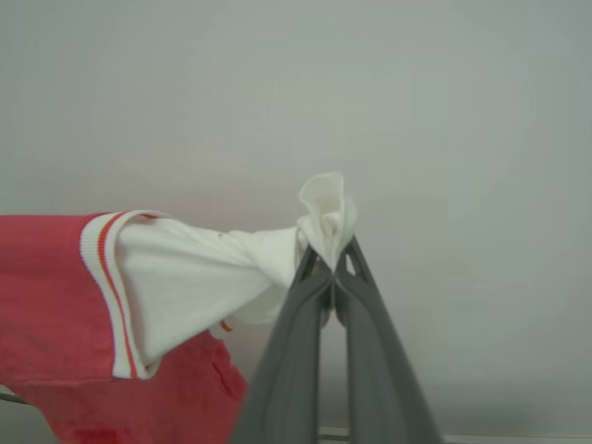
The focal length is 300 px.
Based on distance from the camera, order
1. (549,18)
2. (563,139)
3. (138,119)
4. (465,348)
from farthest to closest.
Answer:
(465,348) > (138,119) > (563,139) > (549,18)

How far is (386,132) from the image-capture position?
282mm

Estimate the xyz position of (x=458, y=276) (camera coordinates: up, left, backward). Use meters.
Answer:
(-0.065, -0.193, -0.340)

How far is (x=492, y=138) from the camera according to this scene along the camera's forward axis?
0.875 feet

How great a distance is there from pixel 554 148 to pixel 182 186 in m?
0.382

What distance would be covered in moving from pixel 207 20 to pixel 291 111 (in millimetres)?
106

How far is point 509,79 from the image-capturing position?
243mm

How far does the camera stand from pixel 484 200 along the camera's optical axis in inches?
11.59

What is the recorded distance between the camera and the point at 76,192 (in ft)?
1.230

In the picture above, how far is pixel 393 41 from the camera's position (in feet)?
0.823

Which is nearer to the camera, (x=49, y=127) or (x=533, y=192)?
(x=533, y=192)

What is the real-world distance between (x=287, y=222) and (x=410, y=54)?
205 mm

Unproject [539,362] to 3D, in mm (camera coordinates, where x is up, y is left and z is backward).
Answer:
(-198, -339, -380)

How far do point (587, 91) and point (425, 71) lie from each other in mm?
148

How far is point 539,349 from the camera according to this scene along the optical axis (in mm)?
369

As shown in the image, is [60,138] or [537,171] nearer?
[537,171]

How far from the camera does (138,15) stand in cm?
27.9
